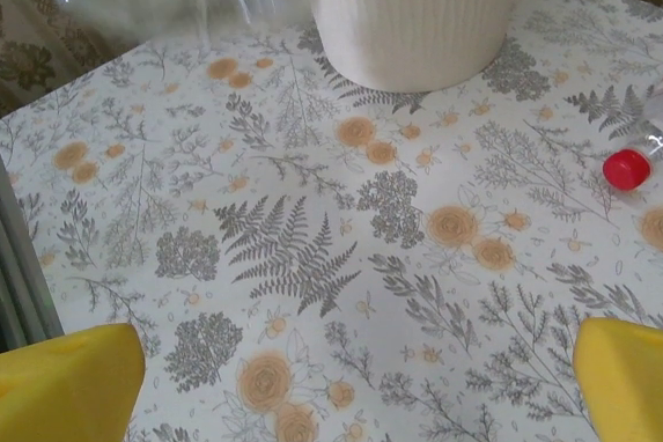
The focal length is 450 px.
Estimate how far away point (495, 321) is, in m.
0.34
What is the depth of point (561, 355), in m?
0.32
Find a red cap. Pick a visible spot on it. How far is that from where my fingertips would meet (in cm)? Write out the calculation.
Where the fingertips would meet: pixel (358, 344), depth: about 9.3 cm
Red cap: pixel (628, 167), depth: about 35.7 cm
Forward = object depth - fingertip depth = 35.7 - 9.3 = 26.4 cm
Right of the fingertips: about 21.9 cm
Down from the fingertips: about -4.0 cm
Straight-line distance = sqrt(forward^2 + right^2 + down^2) = sqrt(26.4^2 + 21.9^2 + (-4.0)^2) = 34.5 cm
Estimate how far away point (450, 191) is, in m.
0.41
